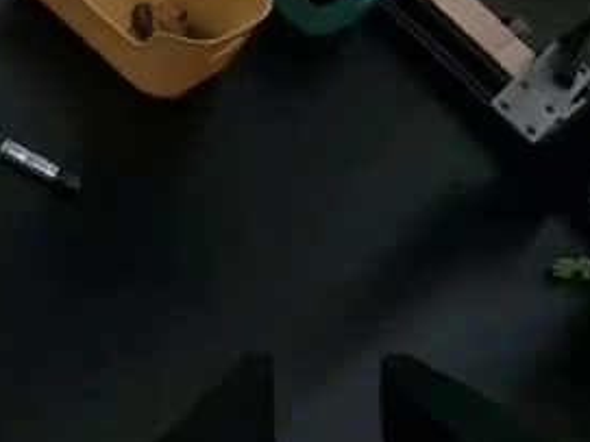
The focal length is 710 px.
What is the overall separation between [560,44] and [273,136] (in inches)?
15.00

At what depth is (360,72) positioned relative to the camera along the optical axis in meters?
0.57

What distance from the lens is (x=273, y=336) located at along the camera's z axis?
1.255 ft

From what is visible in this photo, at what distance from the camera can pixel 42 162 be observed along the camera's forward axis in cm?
37.0

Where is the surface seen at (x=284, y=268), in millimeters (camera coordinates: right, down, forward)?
(-7, 28, 415)

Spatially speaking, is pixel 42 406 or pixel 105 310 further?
pixel 105 310

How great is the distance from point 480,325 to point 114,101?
0.27 metres

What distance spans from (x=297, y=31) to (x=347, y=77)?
0.05 m

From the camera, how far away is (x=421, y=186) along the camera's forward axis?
0.52 metres

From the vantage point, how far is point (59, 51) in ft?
1.41

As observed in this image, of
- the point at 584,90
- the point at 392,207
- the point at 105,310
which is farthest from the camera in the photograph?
the point at 584,90

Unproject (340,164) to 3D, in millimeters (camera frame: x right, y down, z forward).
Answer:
(31, -39, 493)

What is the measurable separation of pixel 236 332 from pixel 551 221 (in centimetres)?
31.7

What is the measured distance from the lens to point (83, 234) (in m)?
0.36

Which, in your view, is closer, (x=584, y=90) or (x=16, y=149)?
(x=16, y=149)

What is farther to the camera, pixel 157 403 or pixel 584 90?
pixel 584 90

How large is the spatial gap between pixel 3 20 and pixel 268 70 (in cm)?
18.2

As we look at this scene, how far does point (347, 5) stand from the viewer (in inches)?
21.28

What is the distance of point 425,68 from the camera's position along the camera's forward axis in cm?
61.3

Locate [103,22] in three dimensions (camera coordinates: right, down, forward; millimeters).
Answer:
(-112, -115, 413)

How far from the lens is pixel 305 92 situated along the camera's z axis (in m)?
0.52

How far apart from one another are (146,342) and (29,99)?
0.16 m

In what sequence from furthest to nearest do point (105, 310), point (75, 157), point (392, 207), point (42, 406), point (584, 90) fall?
point (584, 90) → point (392, 207) → point (75, 157) → point (105, 310) → point (42, 406)
